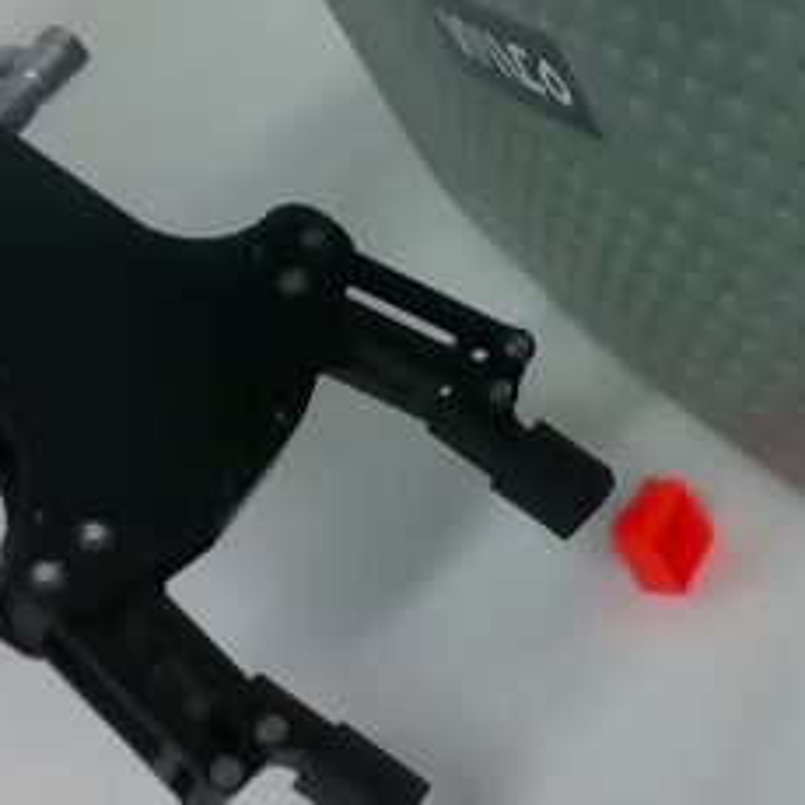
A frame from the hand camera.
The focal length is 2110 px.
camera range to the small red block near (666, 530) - 39 cm
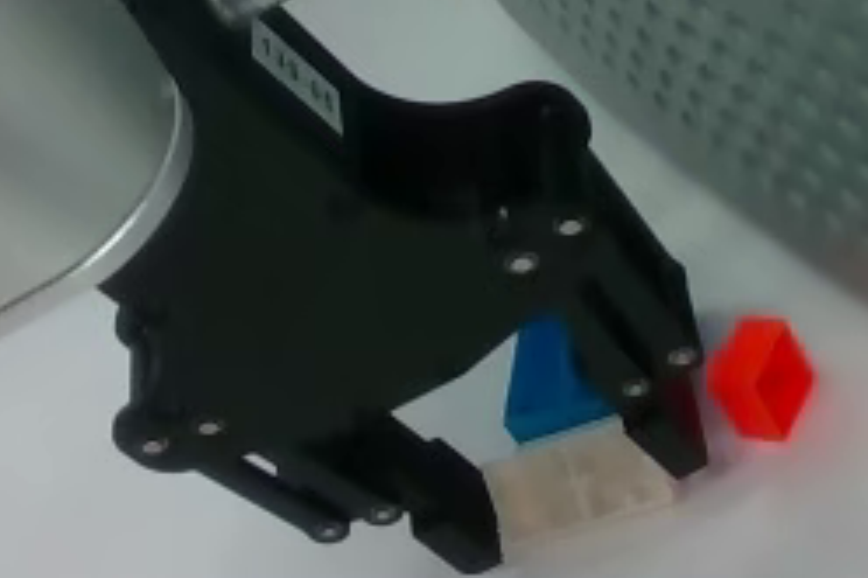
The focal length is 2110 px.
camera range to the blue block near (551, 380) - 39 cm
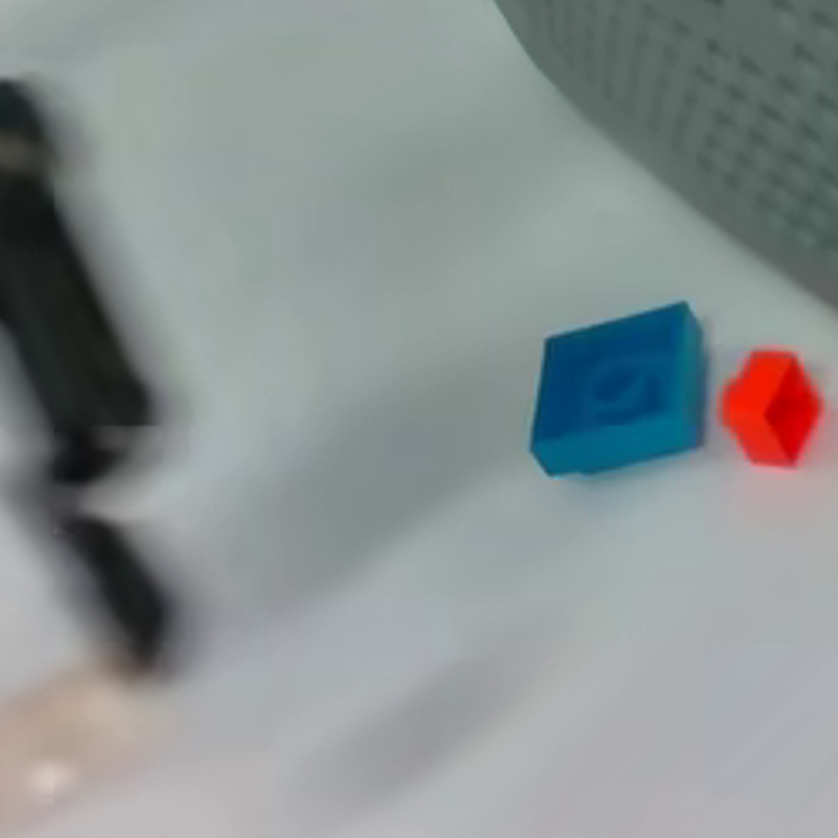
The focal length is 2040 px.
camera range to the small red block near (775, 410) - 37 cm
